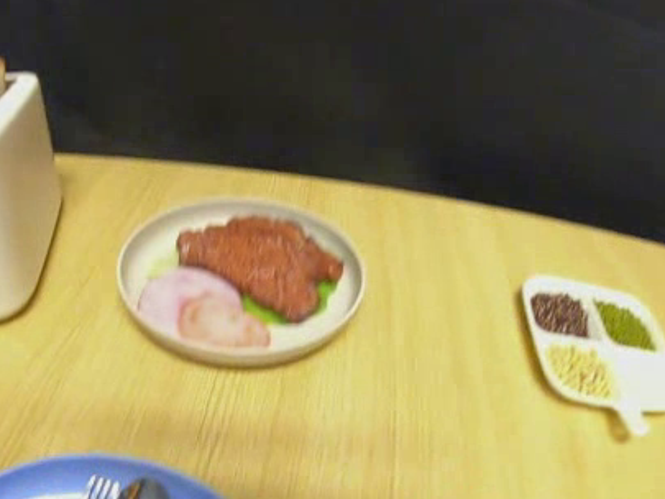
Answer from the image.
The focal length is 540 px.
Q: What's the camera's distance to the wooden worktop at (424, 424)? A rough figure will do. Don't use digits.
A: three hundred fifty-one millimetres
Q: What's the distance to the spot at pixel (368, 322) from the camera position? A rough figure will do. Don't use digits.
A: four hundred thirty-nine millimetres
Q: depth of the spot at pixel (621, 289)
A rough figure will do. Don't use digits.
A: five hundred thirty-six millimetres
